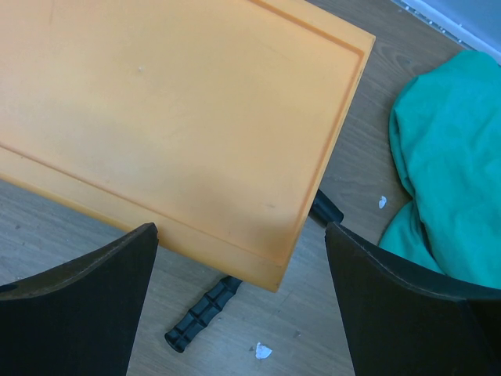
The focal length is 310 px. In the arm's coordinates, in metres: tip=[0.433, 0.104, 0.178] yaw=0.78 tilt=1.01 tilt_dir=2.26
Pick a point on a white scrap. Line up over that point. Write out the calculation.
White scrap: pixel (263, 352)
Spot straight below the gripper: (237, 230)
Gap right in the image ≈ 0.039 m
Gap up in the image ≈ -0.119 m
Image right, in the arm's axes = (cos(yaw), sin(yaw)) = (cos(0.78), sin(0.78)) = (0.711, 0.703)
Image up, in the arm's axes = (-sin(yaw), cos(yaw)) = (-0.703, 0.711)
Move = gap right * image right + gap up * image up = 0.039 * (0.711, 0.703) + (-0.119) * (-0.703, 0.711) = (0.111, -0.057) m
New position = tip + move = (0.433, 0.104) + (0.111, -0.057) = (0.544, 0.047) m
Distance to move = sqrt(0.111^2 + (-0.057)^2) = 0.125 m
Lined up already (within 0.02 m)? 0.125 >= 0.02, so no
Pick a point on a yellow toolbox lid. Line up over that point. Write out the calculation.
Yellow toolbox lid: pixel (189, 117)
Spot straight below the gripper: (237, 230)
Gap right in the image ≈ -0.026 m
Gap up in the image ≈ 0.061 m
Image right, in the arm's axes = (cos(yaw), sin(yaw)) = (cos(0.78), sin(0.78)) = (0.711, 0.703)
Image up, in the arm's axes = (-sin(yaw), cos(yaw)) = (-0.703, 0.711)
Move = gap right * image right + gap up * image up = -0.026 * (0.711, 0.703) + 0.061 * (-0.703, 0.711) = (-0.061, 0.025) m
New position = tip + move = (0.433, 0.104) + (-0.061, 0.025) = (0.372, 0.129) m
Distance to move = sqrt((-0.061)^2 + 0.025^2) = 0.066 m
Lined up already (within 0.02 m)? 0.066 >= 0.02, so no
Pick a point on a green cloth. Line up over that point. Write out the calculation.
Green cloth: pixel (446, 113)
Spot straight below the gripper: (237, 230)
Gap right in the image ≈ 0.214 m
Gap up in the image ≈ 0.109 m
Image right, in the arm's axes = (cos(yaw), sin(yaw)) = (cos(0.78), sin(0.78)) = (0.711, 0.703)
Image up, in the arm's axes = (-sin(yaw), cos(yaw)) = (-0.703, 0.711)
Move = gap right * image right + gap up * image up = 0.214 * (0.711, 0.703) + 0.109 * (-0.703, 0.711) = (0.076, 0.228) m
New position = tip + move = (0.433, 0.104) + (0.076, 0.228) = (0.509, 0.332) m
Distance to move = sqrt(0.076^2 + 0.228^2) = 0.240 m
Lined up already (within 0.02 m)? 0.240 >= 0.02, so no
